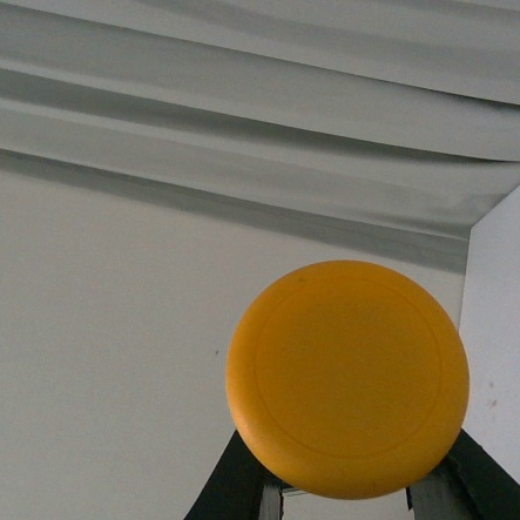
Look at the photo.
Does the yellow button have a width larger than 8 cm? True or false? False
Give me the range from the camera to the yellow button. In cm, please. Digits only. 7.0
